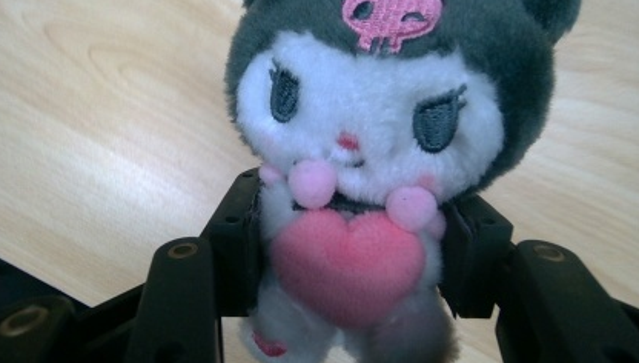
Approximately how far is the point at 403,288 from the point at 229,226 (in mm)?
38

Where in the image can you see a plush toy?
(361,151)

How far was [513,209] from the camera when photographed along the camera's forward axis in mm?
198

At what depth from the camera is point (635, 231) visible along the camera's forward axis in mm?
198

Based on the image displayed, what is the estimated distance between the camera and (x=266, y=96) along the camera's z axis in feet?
0.21

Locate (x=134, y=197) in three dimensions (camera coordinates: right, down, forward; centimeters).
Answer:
(-11.2, 1.0, 20.1)

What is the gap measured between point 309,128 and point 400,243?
0.098ft

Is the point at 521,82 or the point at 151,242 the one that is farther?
the point at 151,242

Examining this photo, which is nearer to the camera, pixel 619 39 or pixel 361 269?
pixel 361 269

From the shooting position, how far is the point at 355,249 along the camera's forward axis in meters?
0.07

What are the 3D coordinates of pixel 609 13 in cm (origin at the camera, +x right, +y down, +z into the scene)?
(16.5, -9.6, 19.1)

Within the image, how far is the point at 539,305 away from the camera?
0.06 m

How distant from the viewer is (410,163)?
65mm

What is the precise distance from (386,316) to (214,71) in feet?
0.57

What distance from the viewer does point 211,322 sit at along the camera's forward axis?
50 mm

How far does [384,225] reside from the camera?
0.229 feet

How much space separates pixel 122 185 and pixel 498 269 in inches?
8.06
